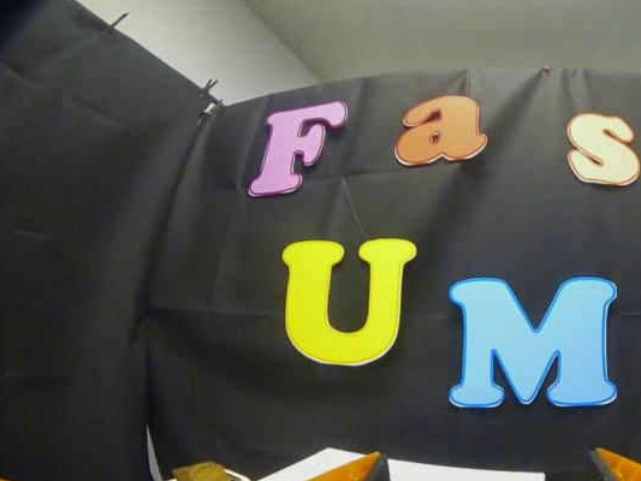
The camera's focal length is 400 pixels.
Q: From where this photo was taken, how far away is the point at 461,52? Answer in inches.
A: 80.0 inches
Q: Which is nearer in depth, the point at 547,356 or the point at 294,297?
A: The point at 547,356
Q: What's the distance from my viewpoint to the point at 314,361? Answer in inches.
A: 31.9 inches
Q: between the point at 542,407 and the point at 219,247 which is further from camera
A: The point at 219,247
